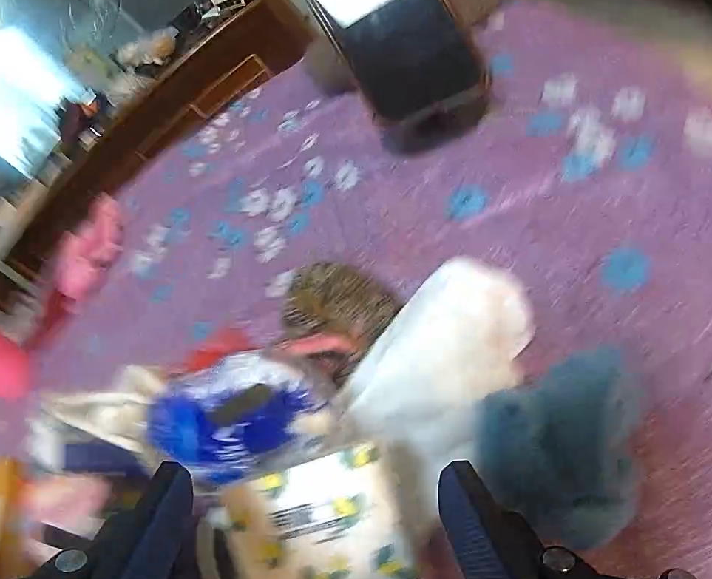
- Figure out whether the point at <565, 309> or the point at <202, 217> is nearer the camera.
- It's the point at <565, 309>.
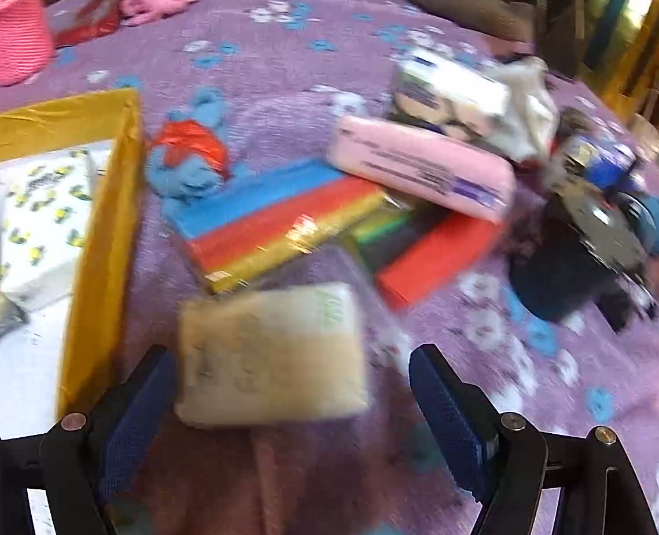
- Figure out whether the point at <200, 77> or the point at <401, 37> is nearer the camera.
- It's the point at <200, 77>.
